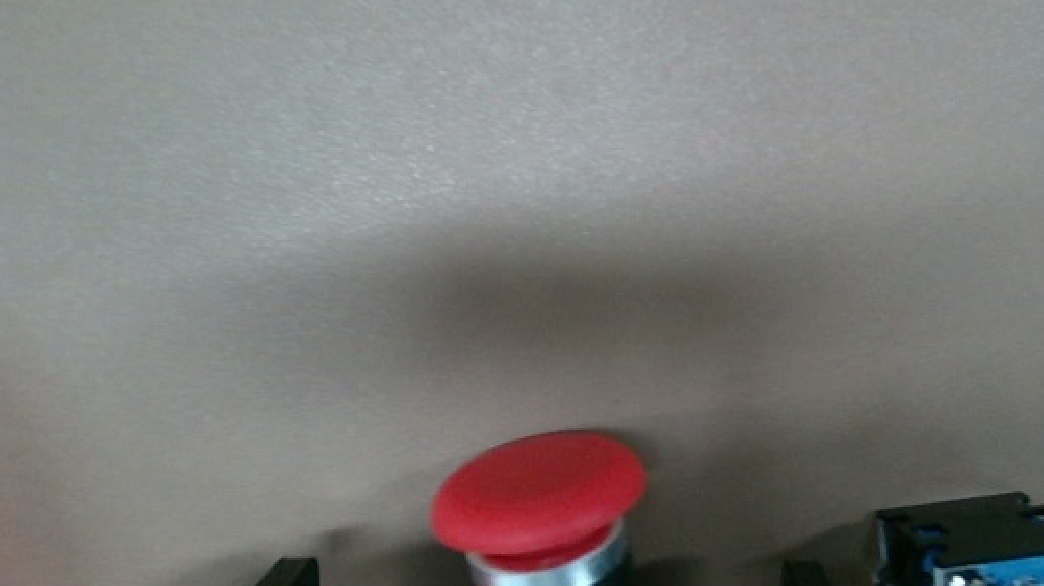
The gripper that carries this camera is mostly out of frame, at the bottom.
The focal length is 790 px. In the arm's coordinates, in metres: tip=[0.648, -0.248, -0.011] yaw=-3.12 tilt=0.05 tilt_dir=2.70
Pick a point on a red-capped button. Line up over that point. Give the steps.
Red-capped button: at (540, 506)
Where the gripper would land: (552, 577)
Gap right in the picture ≈ -0.001 m
Gap up in the picture ≈ 0.024 m
Picture right, in the arm's axes = (cos(yaw), sin(yaw)) = (cos(-3.12), sin(-3.12)) = (-1.000, -0.022)
Picture up, in the arm's axes = (-sin(yaw), cos(yaw)) = (0.022, -1.000)
Move = gap right * picture right + gap up * picture up = -0.001 * (-1.000, -0.022) + 0.024 * (0.022, -1.000) = (0.002, -0.024) m
Target = tip + move = (0.648, -0.248) + (0.002, -0.024) = (0.650, -0.272) m
Length of the move = sqrt(0.002^2 + (-0.024)^2) = 0.024 m
Already lined up (within 0.02 m)? 0.024 >= 0.02, so no
